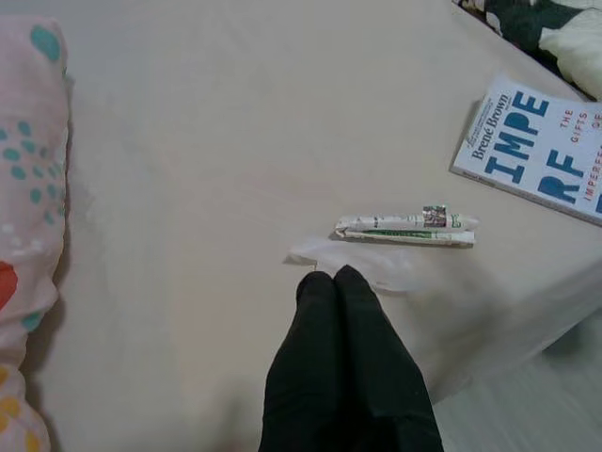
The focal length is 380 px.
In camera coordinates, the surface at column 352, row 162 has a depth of 438 mm.
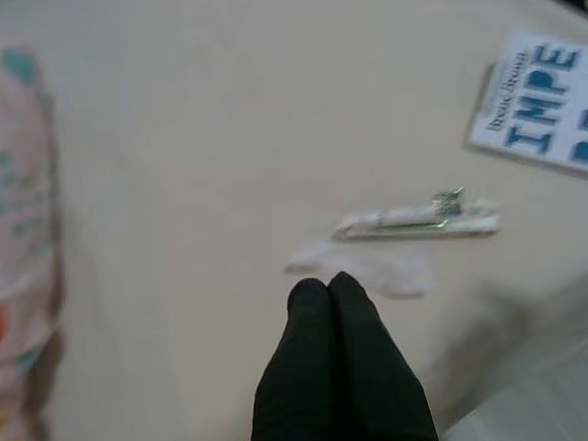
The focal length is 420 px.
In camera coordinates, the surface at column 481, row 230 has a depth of 364 mm.
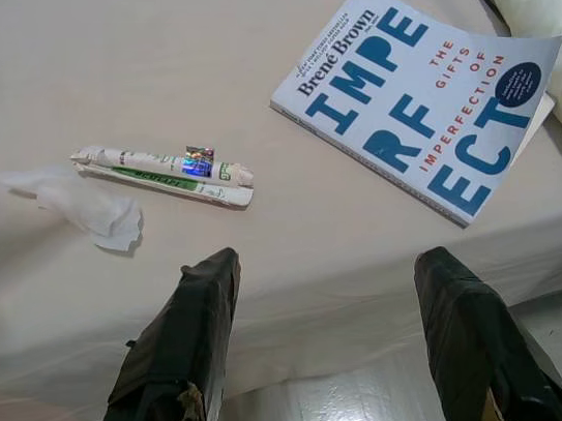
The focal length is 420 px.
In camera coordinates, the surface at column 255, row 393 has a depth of 656 mm.
